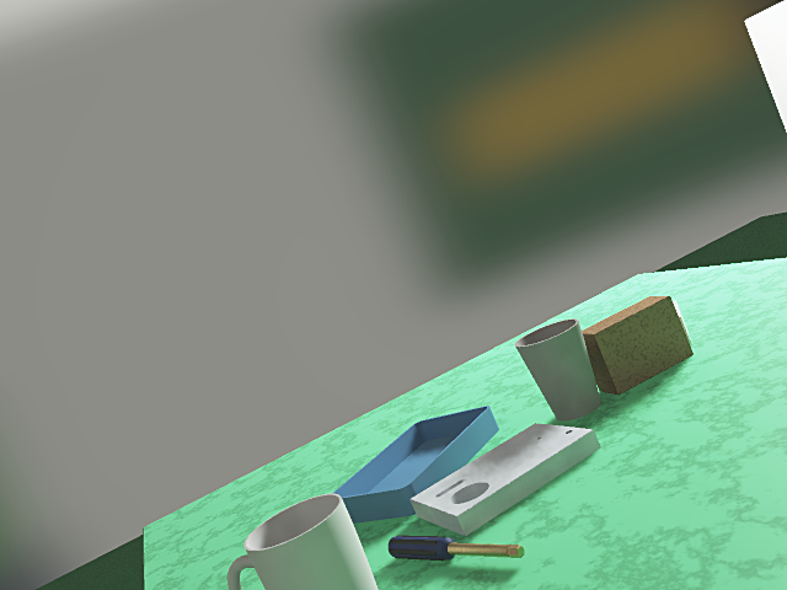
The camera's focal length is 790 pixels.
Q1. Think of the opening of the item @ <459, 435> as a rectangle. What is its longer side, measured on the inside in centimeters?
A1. 19 centimeters

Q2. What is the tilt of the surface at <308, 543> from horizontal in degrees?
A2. 89°

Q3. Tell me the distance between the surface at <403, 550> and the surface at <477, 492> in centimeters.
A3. 10 centimeters

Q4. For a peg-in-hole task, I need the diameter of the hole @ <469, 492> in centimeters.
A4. 4 centimeters

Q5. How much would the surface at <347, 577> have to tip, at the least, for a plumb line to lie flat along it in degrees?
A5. 3°

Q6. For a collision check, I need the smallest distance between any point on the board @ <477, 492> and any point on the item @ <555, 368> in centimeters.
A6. 4 centimeters

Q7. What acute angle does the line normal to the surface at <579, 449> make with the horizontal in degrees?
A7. 0°

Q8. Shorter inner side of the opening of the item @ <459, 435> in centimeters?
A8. 11 centimeters

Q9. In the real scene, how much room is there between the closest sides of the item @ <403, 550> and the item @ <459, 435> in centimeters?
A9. 8 centimeters

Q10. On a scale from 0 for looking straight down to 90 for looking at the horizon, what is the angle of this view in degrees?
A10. 85°

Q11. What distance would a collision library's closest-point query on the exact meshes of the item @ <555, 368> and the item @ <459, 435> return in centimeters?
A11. 7 centimeters

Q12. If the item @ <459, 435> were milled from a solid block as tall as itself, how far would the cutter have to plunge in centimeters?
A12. 3 centimeters

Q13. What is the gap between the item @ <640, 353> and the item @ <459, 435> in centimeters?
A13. 12 centimeters

